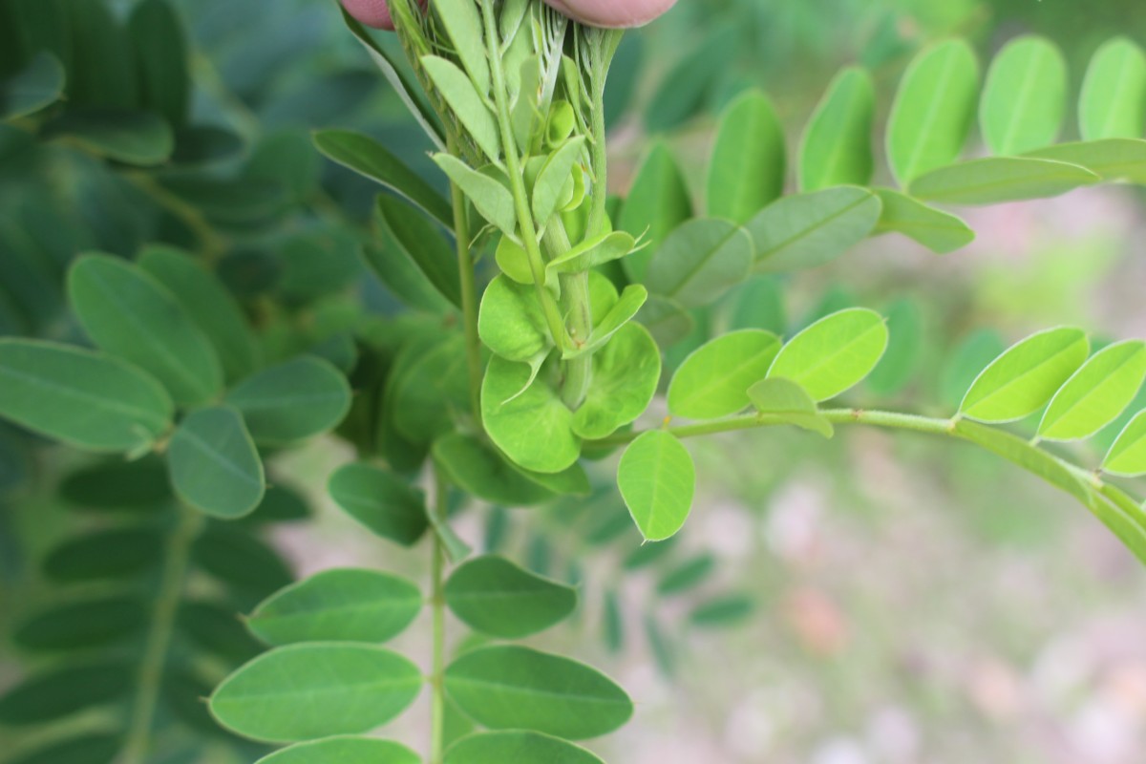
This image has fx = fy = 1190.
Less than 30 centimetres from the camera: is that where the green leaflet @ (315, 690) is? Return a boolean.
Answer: true
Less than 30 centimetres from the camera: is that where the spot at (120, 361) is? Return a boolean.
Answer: true
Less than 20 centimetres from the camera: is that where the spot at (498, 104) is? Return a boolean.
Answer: true
